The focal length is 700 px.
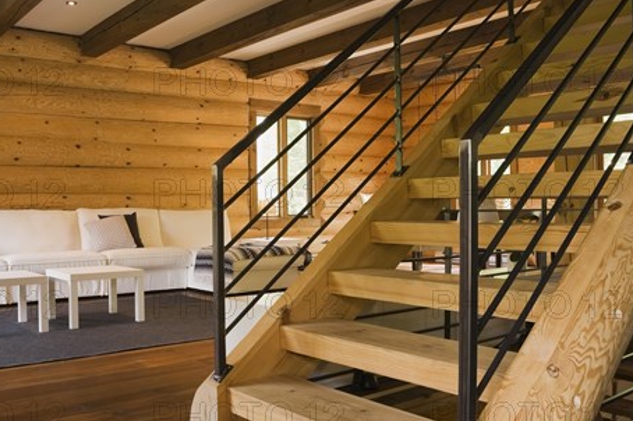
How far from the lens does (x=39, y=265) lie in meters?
5.73

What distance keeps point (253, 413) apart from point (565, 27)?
1.54 meters

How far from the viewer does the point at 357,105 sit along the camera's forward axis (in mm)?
9881

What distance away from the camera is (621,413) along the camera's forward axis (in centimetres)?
458

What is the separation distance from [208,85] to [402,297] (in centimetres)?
608

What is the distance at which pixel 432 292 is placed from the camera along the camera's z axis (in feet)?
7.95

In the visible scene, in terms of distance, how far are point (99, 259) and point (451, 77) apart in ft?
20.2

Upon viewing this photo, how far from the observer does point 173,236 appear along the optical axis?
24.1ft

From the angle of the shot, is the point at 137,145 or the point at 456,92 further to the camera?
the point at 456,92

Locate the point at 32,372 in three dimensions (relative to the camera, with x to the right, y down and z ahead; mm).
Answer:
(-1430, 818, 3437)

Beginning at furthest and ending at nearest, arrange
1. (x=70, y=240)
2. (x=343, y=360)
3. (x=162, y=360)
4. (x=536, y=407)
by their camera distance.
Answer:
(x=70, y=240) > (x=162, y=360) > (x=343, y=360) > (x=536, y=407)

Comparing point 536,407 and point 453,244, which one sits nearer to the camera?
point 536,407

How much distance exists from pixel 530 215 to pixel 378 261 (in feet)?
12.4

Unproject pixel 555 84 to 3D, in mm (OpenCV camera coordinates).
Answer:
(1251, -660, 3722)

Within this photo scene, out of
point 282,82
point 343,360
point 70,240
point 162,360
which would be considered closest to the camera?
point 343,360

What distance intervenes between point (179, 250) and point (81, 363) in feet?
10.1

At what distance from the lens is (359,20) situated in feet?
22.4

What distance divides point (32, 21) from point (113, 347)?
3803mm

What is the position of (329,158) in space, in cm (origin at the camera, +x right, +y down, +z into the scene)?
(18, -71, 946)

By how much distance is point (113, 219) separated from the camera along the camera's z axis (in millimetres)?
6684

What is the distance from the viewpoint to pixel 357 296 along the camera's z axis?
2710 millimetres

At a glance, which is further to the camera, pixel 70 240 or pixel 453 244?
pixel 70 240

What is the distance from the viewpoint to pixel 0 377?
3.35 m
